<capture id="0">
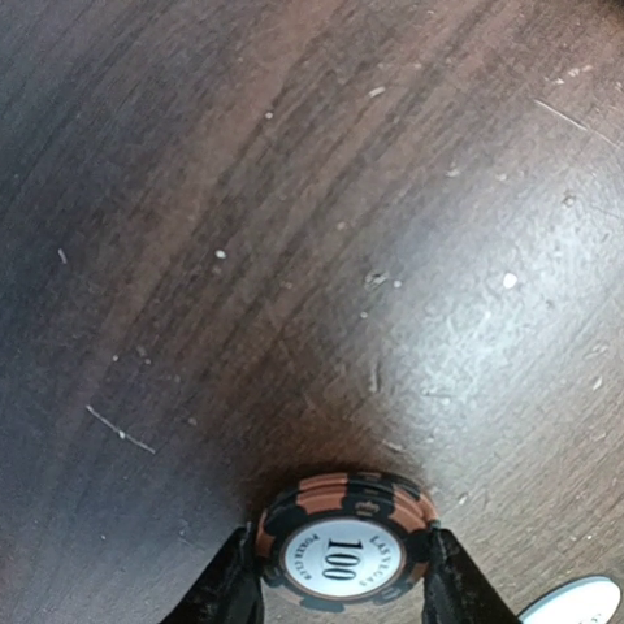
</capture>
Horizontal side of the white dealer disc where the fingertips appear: left
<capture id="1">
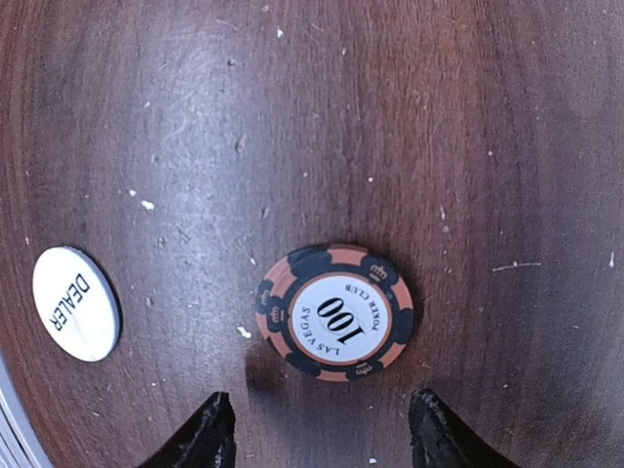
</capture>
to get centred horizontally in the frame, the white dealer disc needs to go right.
